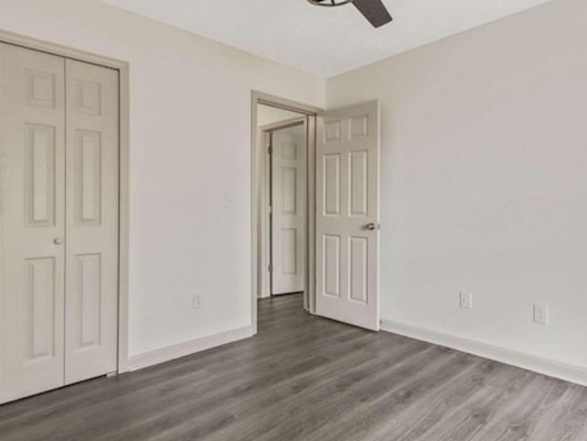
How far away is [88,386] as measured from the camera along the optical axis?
2467 mm

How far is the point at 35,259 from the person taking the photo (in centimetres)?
237

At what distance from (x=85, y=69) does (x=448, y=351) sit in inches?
130

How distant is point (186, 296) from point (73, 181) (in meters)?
1.13

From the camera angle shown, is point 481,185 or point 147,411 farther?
point 481,185

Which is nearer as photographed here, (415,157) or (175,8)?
(175,8)

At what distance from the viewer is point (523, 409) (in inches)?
78.3

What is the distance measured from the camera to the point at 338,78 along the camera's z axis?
12.6 ft

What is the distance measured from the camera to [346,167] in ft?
11.8

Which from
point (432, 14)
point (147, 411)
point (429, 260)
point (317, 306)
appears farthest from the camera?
point (317, 306)

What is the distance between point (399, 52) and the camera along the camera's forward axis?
10.7 feet

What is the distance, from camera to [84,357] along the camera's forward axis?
254cm

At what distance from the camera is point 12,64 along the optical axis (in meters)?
2.26

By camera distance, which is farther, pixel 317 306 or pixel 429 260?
pixel 317 306

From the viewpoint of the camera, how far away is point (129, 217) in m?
2.68

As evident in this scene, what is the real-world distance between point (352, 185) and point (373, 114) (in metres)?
0.69

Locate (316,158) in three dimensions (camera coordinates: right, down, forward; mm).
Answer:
(256, -652, 3893)

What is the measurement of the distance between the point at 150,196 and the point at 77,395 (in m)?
1.33

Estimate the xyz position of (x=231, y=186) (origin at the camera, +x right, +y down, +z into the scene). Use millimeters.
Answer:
(-521, -290, 3224)

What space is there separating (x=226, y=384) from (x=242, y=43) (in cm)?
265

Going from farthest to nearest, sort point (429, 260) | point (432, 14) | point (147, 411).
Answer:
point (429, 260) → point (432, 14) → point (147, 411)

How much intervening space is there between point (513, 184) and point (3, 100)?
3.28 metres

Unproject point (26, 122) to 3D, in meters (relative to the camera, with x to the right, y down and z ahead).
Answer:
(-1.56, -0.57, 2.31)
